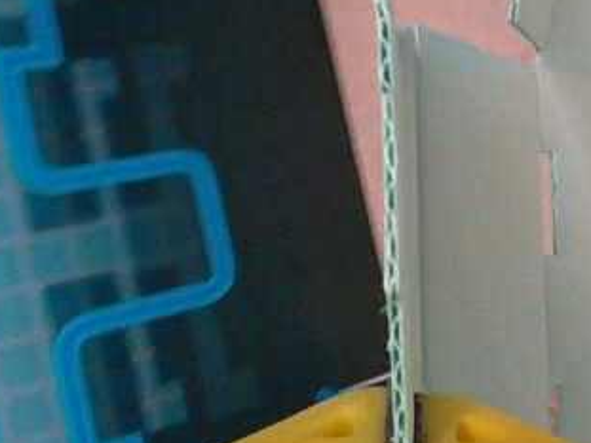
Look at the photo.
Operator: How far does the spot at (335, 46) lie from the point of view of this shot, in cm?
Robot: 70.5 cm.
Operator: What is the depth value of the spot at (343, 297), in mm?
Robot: 697 mm.
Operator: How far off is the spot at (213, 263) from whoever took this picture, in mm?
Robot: 659 mm.
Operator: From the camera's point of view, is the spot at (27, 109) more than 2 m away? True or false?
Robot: False.
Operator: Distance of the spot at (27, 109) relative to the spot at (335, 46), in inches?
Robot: 10.9 in.
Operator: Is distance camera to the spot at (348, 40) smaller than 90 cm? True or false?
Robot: True.
